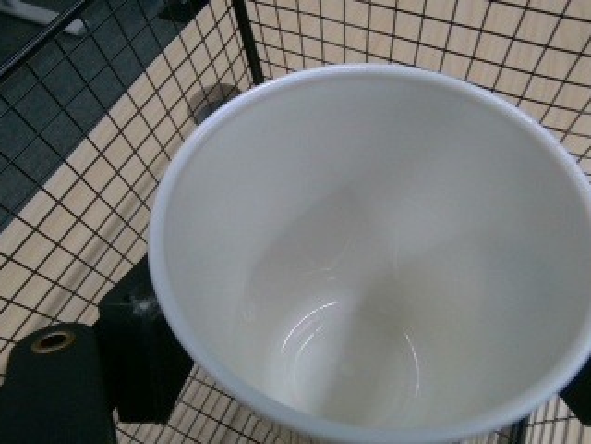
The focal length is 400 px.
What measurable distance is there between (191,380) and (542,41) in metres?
0.382

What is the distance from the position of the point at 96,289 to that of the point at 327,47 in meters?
0.272

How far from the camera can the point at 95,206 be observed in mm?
302

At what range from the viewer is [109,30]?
144.9cm

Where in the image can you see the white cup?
(381, 250)

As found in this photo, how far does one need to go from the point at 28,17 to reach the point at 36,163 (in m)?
0.752

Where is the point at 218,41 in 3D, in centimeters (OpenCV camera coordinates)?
(-7.1, -16.9, 38.0)

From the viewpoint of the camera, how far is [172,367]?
7.6 centimetres

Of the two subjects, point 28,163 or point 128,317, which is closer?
point 128,317

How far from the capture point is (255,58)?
241 millimetres

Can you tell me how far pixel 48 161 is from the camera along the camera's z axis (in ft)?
3.792

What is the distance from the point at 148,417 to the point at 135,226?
0.235 metres

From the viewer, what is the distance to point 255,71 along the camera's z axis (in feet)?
0.817

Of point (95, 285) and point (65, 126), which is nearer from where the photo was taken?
point (95, 285)

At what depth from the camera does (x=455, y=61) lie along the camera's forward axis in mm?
333

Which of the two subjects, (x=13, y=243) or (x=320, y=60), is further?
(x=320, y=60)

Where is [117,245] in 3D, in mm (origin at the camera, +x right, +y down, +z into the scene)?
(-122, 16, 284)

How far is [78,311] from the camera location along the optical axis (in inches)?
10.42
